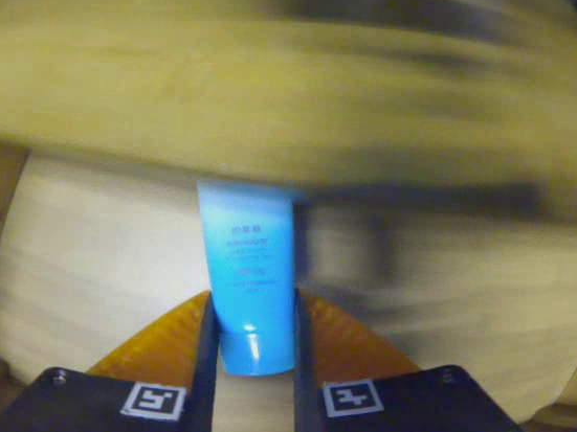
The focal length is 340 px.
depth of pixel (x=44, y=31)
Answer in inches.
Roughly 3.2 inches.

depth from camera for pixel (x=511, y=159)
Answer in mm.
I'd say 79 millimeters.

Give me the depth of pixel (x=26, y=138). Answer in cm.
The depth is 7.3 centimeters.

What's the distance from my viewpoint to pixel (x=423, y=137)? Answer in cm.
Around 7.7 centimeters.

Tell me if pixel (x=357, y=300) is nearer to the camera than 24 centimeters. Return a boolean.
true

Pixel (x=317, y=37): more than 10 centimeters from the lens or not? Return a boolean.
false

